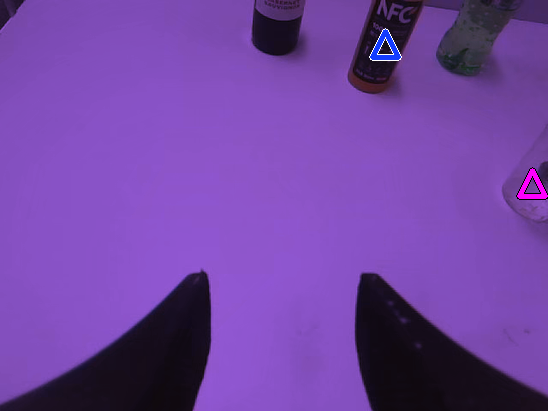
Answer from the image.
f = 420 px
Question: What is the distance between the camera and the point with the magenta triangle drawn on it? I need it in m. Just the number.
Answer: 0.407

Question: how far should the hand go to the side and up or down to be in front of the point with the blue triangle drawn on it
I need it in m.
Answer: right: 0.114, then up: 0.064

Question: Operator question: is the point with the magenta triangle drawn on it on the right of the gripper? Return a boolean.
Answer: true

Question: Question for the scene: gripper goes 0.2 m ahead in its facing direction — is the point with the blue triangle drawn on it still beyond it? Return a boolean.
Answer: true

